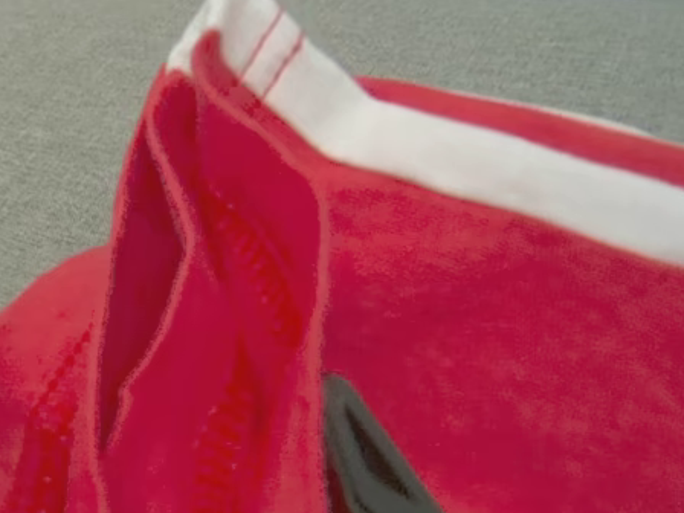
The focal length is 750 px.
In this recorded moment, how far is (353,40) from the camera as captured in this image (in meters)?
0.280

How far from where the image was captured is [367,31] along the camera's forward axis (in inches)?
11.23

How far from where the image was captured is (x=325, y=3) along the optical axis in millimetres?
304

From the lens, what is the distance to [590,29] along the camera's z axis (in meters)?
0.281

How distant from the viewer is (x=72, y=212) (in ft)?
0.715

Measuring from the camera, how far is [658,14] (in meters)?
0.292

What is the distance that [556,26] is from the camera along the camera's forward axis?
0.283m

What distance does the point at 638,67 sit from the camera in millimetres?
259
